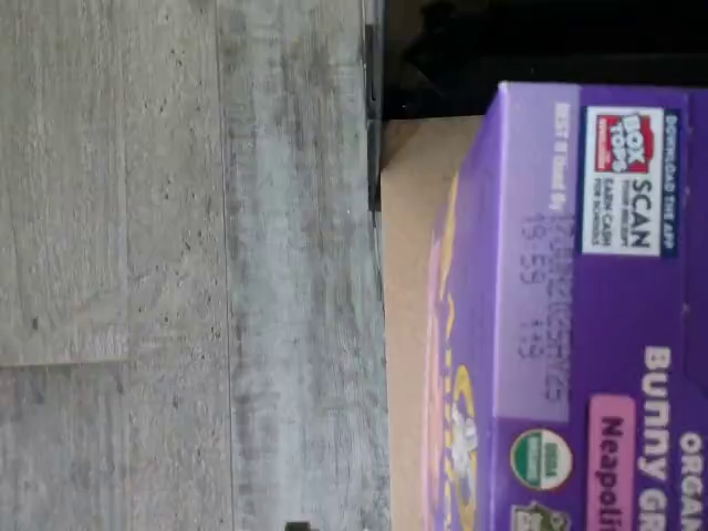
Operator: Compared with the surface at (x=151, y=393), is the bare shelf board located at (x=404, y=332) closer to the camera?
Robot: Yes.
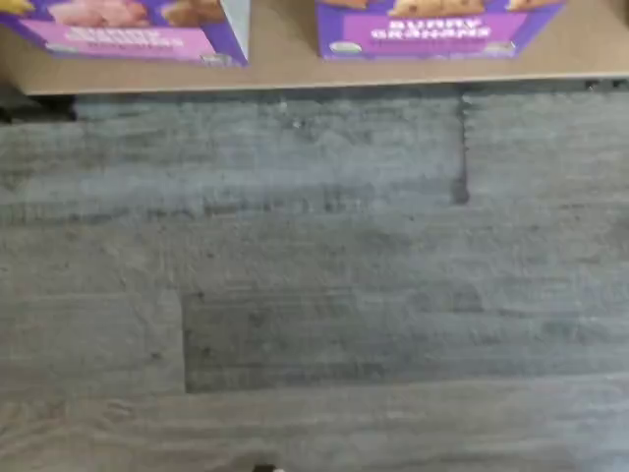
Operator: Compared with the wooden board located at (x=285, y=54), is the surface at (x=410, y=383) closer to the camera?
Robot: No.
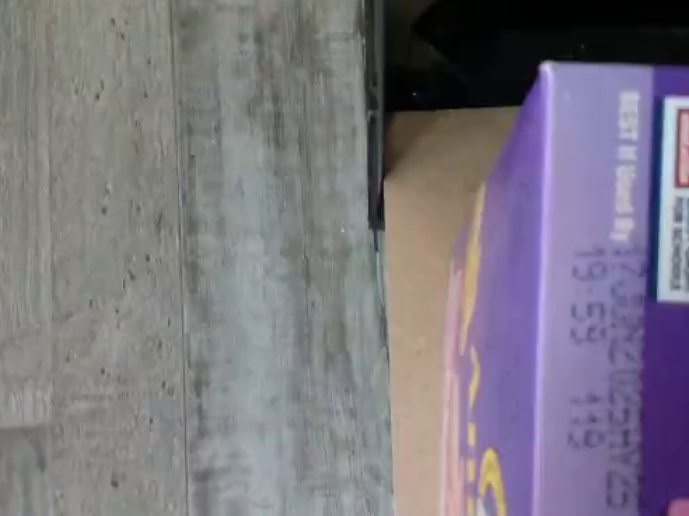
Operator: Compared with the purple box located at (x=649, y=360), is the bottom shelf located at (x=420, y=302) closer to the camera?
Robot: No.
